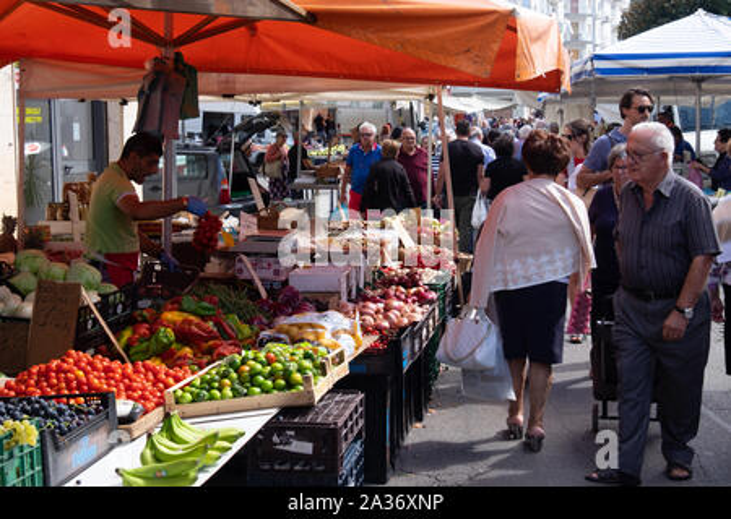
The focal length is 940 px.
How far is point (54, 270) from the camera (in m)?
6.160
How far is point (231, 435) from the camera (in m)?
3.896
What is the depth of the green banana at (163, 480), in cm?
338.7
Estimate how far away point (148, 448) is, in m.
3.596
